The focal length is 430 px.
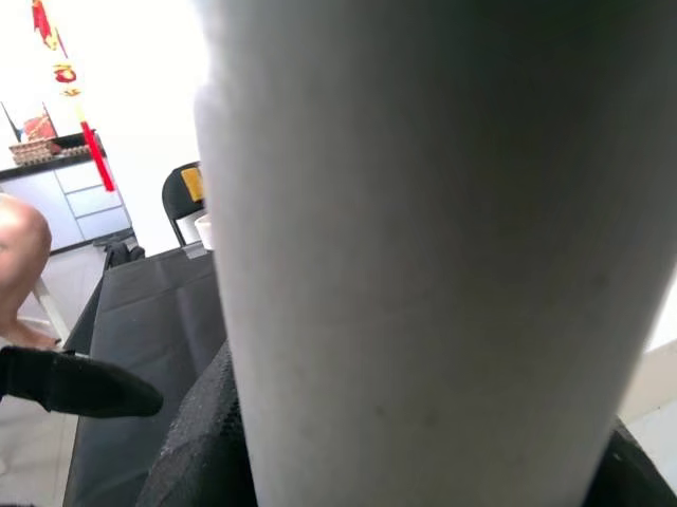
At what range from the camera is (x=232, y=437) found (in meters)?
0.063

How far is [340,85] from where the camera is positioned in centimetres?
4.1

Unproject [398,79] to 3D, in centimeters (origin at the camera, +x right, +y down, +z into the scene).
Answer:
(0.6, -1.6, 4.0)

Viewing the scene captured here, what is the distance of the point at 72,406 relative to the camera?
233mm

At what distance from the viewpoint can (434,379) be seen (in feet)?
0.170

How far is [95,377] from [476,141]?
0.864 ft

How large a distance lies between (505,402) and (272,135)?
0.043 m

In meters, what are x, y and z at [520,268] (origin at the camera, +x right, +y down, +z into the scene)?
(0.020, 0.002, 0.047)

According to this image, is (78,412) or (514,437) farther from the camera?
(78,412)

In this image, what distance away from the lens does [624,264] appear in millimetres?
48

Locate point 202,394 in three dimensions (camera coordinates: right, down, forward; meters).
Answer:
(-0.021, 0.023, 0.067)

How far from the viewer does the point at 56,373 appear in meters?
0.230

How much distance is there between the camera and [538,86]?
40mm

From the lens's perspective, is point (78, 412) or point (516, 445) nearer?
point (516, 445)

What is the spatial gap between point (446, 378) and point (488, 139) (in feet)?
0.093

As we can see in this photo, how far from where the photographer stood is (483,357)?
0.051m

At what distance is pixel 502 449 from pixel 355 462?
2.0 centimetres

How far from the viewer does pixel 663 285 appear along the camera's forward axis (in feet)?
0.174

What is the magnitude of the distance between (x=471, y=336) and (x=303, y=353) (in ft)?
0.068

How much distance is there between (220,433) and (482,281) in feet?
0.143
